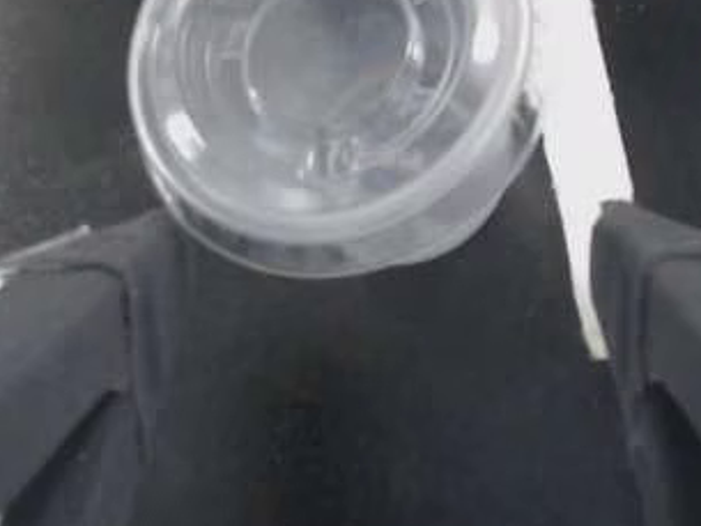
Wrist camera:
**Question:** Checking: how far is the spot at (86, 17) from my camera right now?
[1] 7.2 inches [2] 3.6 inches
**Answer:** [1]

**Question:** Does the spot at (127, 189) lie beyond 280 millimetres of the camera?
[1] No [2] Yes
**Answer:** [1]

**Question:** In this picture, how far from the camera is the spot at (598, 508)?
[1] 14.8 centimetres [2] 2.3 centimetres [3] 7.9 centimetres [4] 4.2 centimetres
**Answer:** [1]

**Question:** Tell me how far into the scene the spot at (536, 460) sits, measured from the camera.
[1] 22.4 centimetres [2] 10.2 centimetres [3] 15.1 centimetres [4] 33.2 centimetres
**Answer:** [3]

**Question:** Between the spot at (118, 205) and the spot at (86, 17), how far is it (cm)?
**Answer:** 2.7 centimetres.

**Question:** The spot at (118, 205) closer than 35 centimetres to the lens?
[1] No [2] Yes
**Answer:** [2]

